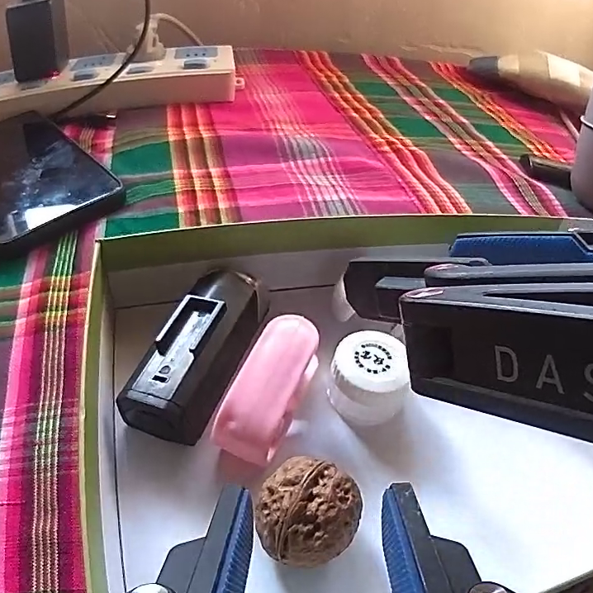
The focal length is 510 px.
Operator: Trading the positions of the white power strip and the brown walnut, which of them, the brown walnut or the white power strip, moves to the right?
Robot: the white power strip
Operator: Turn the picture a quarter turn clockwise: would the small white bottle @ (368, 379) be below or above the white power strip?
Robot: below
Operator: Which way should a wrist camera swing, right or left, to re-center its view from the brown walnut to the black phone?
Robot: left
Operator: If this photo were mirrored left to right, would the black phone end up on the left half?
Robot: no
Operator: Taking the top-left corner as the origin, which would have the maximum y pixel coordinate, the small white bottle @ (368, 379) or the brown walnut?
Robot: the brown walnut
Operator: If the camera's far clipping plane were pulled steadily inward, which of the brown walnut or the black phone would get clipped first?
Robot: the black phone
